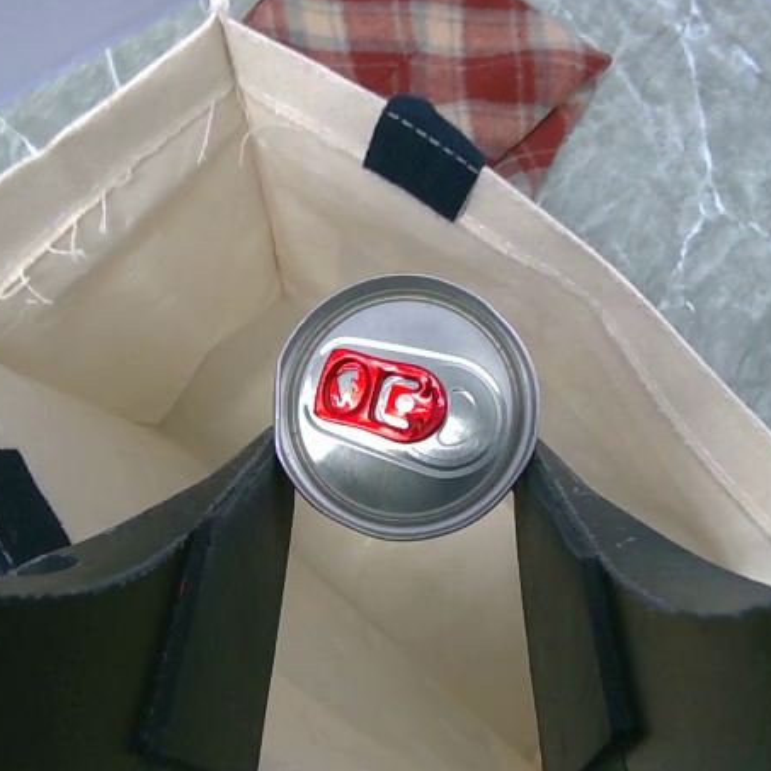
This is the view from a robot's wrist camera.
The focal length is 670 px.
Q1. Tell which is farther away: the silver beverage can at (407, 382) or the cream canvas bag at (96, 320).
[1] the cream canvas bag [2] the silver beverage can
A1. 1

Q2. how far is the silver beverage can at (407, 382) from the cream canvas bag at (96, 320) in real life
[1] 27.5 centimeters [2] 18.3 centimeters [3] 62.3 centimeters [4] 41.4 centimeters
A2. 2

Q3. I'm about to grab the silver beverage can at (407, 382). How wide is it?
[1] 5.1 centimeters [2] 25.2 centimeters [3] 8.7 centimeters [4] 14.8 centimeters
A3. 1

